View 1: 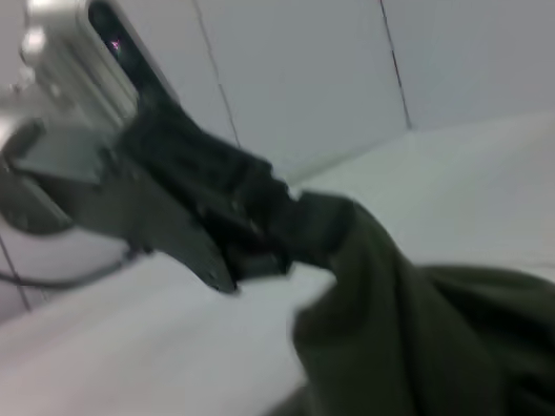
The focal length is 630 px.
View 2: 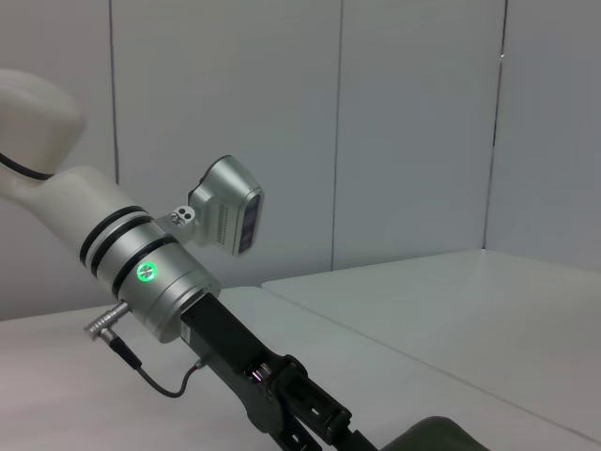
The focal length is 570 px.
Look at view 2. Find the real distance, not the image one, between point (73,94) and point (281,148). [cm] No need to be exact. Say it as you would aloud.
Thirty-three centimetres.
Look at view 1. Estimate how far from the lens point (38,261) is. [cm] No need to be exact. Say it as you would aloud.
Eighty-four centimetres.
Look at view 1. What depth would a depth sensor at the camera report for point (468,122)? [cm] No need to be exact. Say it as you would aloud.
One hundred nineteen centimetres.
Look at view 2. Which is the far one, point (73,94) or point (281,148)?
Point (281,148).
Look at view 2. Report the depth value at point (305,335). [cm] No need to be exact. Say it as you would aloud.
Seventy-two centimetres.
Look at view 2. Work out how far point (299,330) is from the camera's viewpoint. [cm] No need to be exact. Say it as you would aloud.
Seventy-four centimetres.
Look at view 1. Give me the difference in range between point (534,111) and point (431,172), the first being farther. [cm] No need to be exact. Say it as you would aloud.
Fifteen centimetres.
